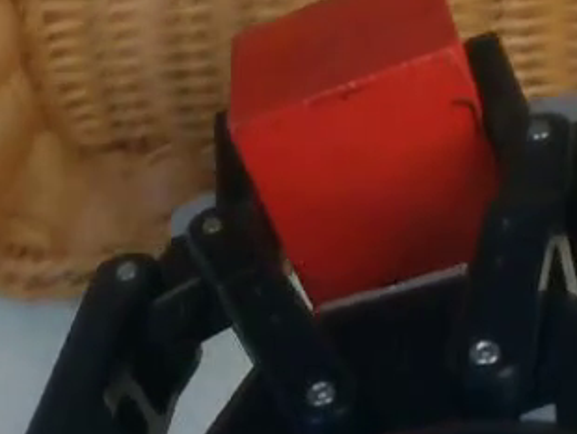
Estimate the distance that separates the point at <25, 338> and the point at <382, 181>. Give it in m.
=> 0.234 metres
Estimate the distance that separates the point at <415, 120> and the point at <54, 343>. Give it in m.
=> 0.240 metres
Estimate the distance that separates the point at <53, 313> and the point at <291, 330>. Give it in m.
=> 0.260 metres
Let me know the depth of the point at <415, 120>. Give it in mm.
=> It's 190 millimetres away.
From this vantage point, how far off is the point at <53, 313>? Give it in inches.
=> Maybe 15.5 inches.
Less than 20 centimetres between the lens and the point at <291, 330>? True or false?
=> True
